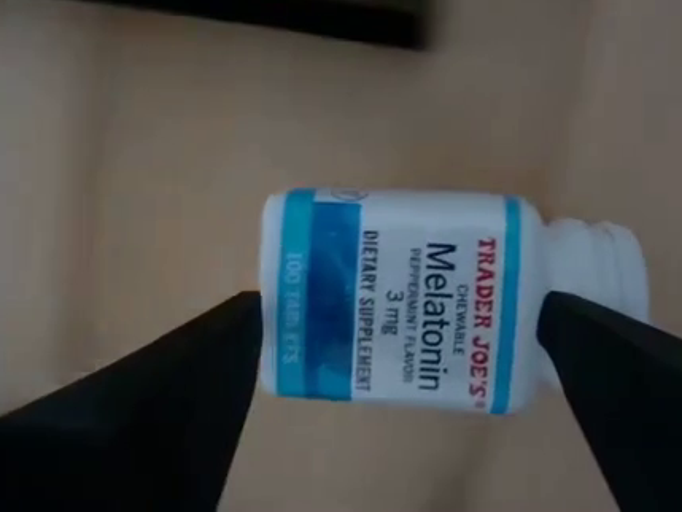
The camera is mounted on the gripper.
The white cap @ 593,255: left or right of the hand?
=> I'd say right.
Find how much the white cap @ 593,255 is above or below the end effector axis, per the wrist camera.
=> Nudge it 0.5in up.
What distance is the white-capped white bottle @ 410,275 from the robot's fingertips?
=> About 0.4in.
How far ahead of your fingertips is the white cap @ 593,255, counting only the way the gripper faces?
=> I'd say 0.2in.
